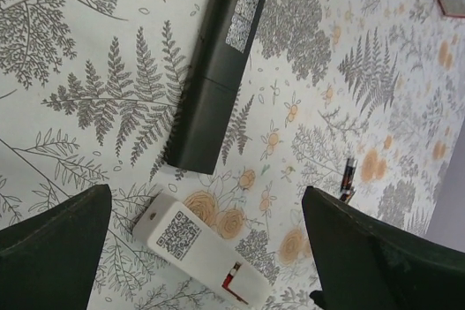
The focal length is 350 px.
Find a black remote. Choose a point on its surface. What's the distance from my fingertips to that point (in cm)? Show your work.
Where the fingertips would meet: pixel (207, 194), depth: about 14.9 cm
Black remote: pixel (218, 62), depth: about 22.8 cm
Forward = object depth - fingertip depth = 22.8 - 14.9 = 7.9 cm
Right of the fingertips: about 0.7 cm
Down from the fingertips: about -7.7 cm
Straight-line distance = sqrt(forward^2 + right^2 + down^2) = sqrt(7.9^2 + 0.7^2 + (-7.7)^2) = 11.1 cm
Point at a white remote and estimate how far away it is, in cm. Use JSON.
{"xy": [191, 246], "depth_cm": 23.6}
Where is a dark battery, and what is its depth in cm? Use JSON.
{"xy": [347, 177], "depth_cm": 40.7}
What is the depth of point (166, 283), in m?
0.26
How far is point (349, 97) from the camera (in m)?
0.38
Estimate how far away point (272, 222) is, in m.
0.33
